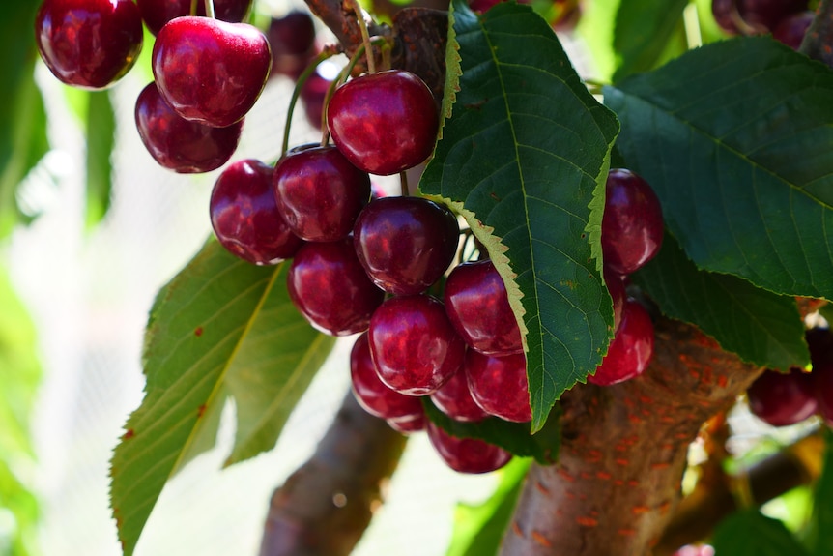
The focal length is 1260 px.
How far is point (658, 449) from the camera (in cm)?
34.9
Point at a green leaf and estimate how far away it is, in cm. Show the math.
Pixel: (727, 309)
Opposite edges: (646, 265), (808, 354)
Apparent span = √((808 - 646)² + (354 - 265)²) = 185 px
Physical span ≈ 4.5 cm
Distance from the camera = focal length × physical span / apparent span = 1260 × 4.5 / 185 = 30.6 cm
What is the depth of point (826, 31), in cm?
31.4
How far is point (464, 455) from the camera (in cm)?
33.1
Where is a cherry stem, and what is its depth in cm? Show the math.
Pixel: (298, 94)
Opposite edges: (280, 157), (325, 48)
Apparent span = √((325 - 280)² + (157 - 48)²) = 118 px
Physical span ≈ 2.9 cm
Distance from the camera = focal length × physical span / apparent span = 1260 × 2.9 / 118 = 31.0 cm
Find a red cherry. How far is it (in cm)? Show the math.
Pixel: (211, 69)
Opposite edges: (154, 53), (265, 83)
Apparent span = √((265 - 154)² + (83 - 53)²) = 115 px
Physical span ≈ 2.5 cm
Distance from the camera = focal length × physical span / apparent span = 1260 × 2.5 / 115 = 27.4 cm
